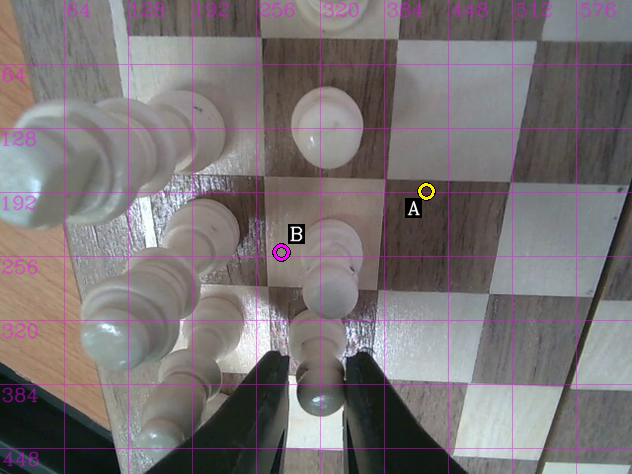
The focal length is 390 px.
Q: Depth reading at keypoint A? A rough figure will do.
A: about 0.09 m
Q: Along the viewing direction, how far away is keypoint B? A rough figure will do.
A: about 0.10 m
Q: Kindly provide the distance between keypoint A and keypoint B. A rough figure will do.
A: about 0.04 m
